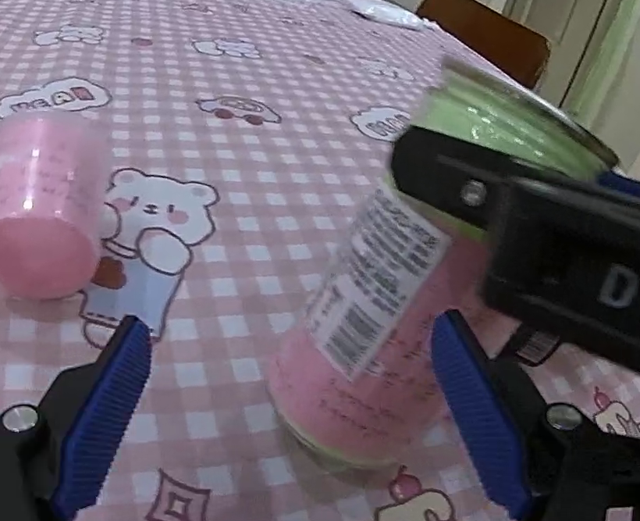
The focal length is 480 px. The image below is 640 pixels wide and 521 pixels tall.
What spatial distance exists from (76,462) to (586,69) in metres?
2.560

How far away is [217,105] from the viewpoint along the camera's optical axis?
0.372 m

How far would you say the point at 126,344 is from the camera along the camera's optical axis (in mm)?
97

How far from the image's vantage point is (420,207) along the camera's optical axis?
12.0 cm

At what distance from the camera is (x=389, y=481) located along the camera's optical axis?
0.587ft

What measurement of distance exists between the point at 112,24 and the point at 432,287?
499mm

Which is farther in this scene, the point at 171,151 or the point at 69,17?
the point at 69,17

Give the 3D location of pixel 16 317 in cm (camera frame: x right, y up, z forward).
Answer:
(-13.1, -2.9, 17.9)

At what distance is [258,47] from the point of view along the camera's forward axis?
511mm

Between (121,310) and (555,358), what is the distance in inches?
9.31

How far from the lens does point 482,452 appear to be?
8.4cm

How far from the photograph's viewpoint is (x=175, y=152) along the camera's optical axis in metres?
0.306

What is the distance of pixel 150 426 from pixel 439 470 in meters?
0.118

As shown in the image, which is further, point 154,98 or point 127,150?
point 154,98

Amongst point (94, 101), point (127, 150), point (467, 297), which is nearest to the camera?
point (467, 297)

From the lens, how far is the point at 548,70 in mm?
2144

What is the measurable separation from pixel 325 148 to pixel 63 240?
23.6cm

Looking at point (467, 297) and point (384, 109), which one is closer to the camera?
point (467, 297)

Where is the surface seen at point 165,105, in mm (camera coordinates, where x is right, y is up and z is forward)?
(-122, 120, 351)

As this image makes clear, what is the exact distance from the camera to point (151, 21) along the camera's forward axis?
49.4 centimetres

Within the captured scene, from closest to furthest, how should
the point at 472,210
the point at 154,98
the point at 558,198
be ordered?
the point at 558,198, the point at 472,210, the point at 154,98

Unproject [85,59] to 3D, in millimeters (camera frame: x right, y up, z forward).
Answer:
(-213, 178, 372)
